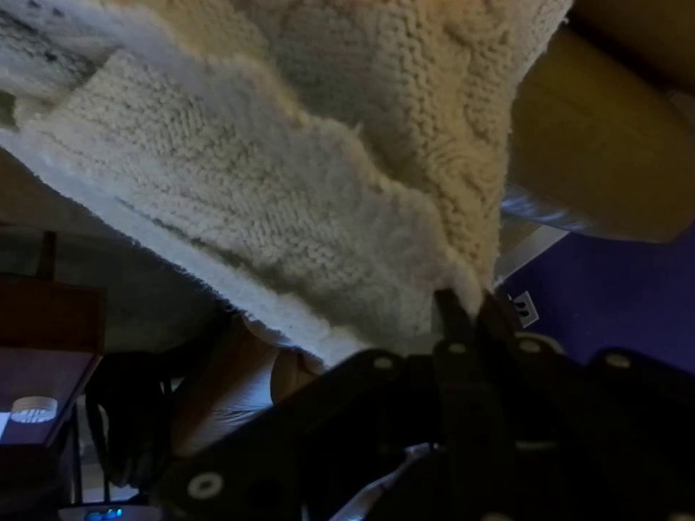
**Question:** what is distance of pixel [497, 154] to the camera
Measure in cm. A rough figure will do.
**Answer:** Pixel [497, 154] sits about 17 centimetres away.

**Question:** what is distance of pixel [361, 362] to the camera
Measure in cm. A rough figure will do.
**Answer:** Pixel [361, 362] sits about 12 centimetres away.

**Question:** what is distance of pixel [675, 261] to the camera
Measure in cm. A rough figure will do.
**Answer:** Pixel [675, 261] sits about 159 centimetres away.

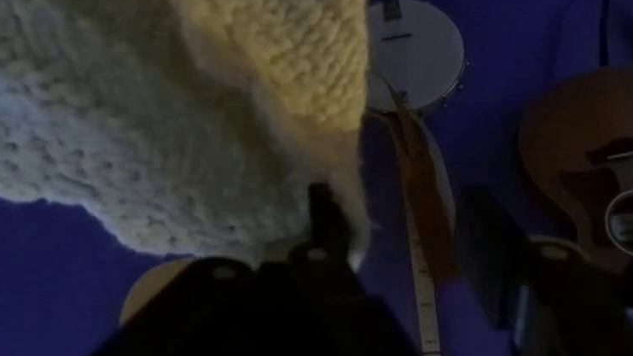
**Question:** what is distance of pixel [511, 325] to the camera
Measure in cm. A rough figure will do.
**Answer:** Pixel [511, 325] sits about 14 centimetres away.

**Question:** what is distance of pixel [479, 20] to the camera
Measure in cm. A rough figure will do.
**Answer:** Pixel [479, 20] sits about 158 centimetres away.

**Question:** what is distance of pixel [467, 41] to the camera
Measure in cm. A rough figure will do.
**Answer:** Pixel [467, 41] sits about 157 centimetres away.

